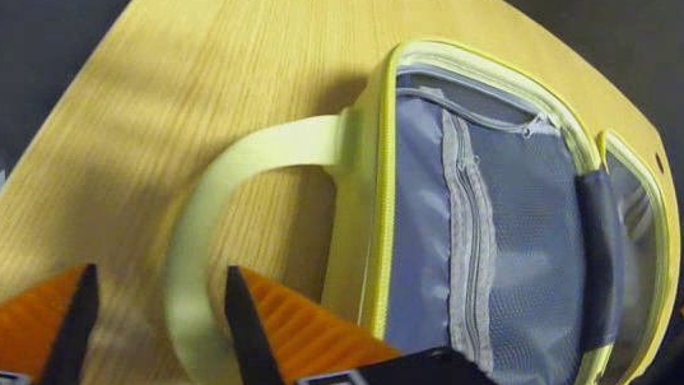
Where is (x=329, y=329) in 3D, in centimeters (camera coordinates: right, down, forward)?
(0.0, 4.7, 12.0)

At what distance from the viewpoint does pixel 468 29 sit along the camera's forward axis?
457 mm

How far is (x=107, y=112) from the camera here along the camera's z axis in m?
0.180

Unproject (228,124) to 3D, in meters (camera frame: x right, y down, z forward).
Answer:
(-0.063, -0.043, 0.218)

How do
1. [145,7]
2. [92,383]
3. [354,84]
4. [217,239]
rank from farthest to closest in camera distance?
[354,84] → [145,7] → [217,239] → [92,383]

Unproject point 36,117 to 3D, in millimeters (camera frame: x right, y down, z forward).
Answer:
(-554, -139, 581)

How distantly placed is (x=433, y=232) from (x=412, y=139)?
65mm

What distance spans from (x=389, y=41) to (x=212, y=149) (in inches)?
8.86

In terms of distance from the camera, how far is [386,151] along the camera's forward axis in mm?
174

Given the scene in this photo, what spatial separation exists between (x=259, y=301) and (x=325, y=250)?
7.7 cm

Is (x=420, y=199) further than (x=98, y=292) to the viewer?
Yes

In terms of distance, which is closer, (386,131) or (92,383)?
(92,383)

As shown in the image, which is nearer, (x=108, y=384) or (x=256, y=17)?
(x=108, y=384)

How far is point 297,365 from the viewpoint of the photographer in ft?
0.328

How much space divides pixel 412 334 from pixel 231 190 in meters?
0.124

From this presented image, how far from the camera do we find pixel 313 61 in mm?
283

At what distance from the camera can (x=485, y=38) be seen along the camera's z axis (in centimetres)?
47.3

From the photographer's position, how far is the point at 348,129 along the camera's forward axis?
20.6cm

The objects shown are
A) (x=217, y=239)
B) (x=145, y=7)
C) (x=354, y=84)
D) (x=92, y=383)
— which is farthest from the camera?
(x=354, y=84)

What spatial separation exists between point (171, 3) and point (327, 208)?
194 millimetres

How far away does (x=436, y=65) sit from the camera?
249 millimetres

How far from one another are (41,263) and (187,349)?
7.4 centimetres

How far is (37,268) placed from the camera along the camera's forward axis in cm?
13.3
